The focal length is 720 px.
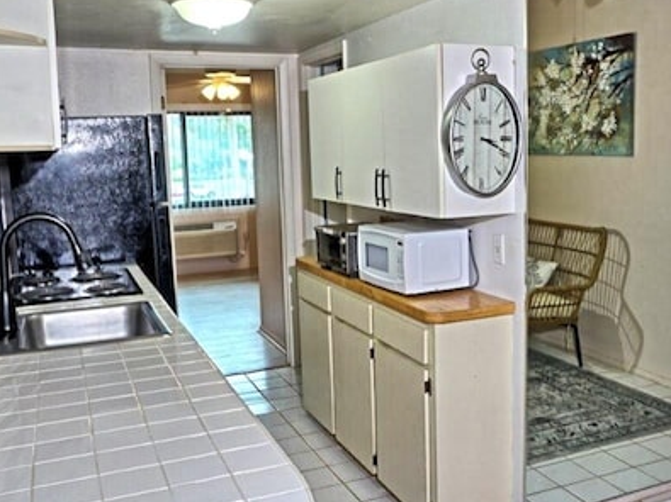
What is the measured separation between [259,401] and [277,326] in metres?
1.07

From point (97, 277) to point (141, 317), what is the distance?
0.59 metres

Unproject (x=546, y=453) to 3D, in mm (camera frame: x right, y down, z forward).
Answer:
(906, 873, 3053)

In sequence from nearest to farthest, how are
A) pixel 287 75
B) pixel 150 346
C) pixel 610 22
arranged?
pixel 150 346 → pixel 610 22 → pixel 287 75

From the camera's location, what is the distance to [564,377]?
366 centimetres

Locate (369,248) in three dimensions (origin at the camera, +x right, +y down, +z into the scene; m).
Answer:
(0.15, -0.01, 3.11)

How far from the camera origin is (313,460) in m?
3.46

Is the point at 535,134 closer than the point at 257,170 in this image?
Yes

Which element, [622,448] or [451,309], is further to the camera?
[622,448]

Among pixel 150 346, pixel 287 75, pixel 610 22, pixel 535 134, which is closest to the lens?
pixel 150 346

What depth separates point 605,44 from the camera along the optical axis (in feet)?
12.7

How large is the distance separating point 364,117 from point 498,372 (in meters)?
1.23

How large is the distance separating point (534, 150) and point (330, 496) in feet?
5.52

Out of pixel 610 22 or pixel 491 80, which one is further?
pixel 610 22

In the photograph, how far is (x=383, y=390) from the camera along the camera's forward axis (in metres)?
3.04

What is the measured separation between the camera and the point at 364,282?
3.14 meters

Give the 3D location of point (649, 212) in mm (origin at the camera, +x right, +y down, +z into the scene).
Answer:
(1763, -213, 3897)

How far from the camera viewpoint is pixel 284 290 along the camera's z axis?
5059 millimetres

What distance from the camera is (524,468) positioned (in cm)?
272

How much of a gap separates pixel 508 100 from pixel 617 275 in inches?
72.6

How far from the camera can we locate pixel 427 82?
8.59ft

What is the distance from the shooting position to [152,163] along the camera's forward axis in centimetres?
410

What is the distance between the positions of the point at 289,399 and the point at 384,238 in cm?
172
